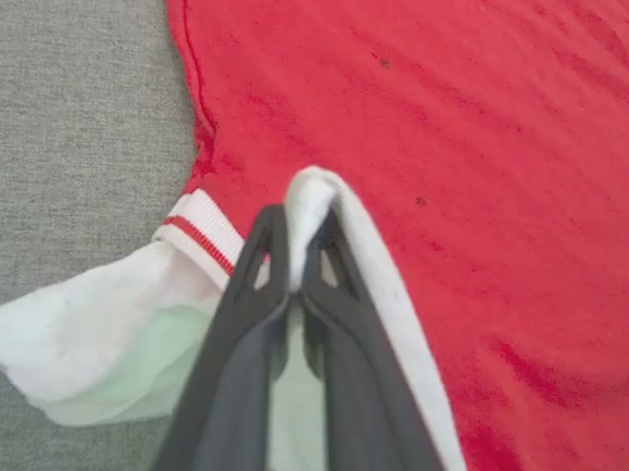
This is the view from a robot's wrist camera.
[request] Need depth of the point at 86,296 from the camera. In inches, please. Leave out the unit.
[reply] 5
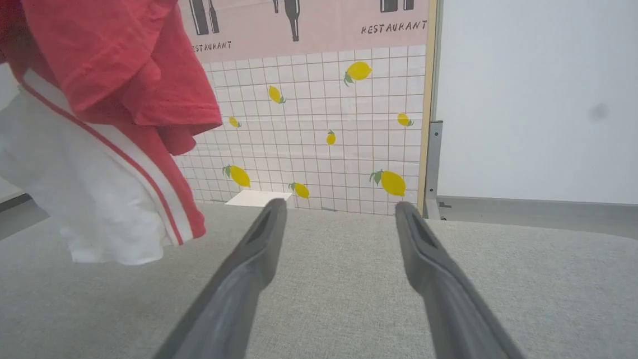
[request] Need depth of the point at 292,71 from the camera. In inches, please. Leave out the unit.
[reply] 34
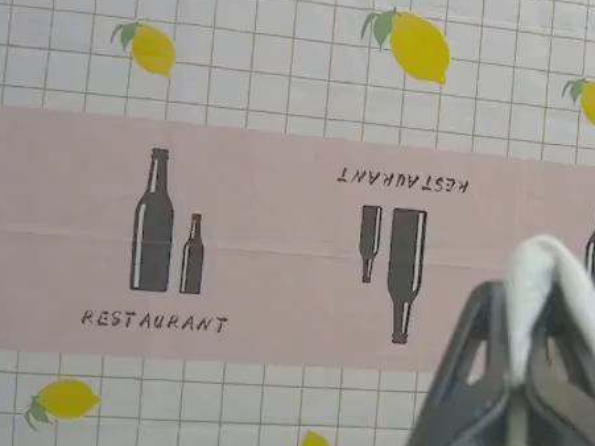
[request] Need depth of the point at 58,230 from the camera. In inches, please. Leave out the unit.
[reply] 36
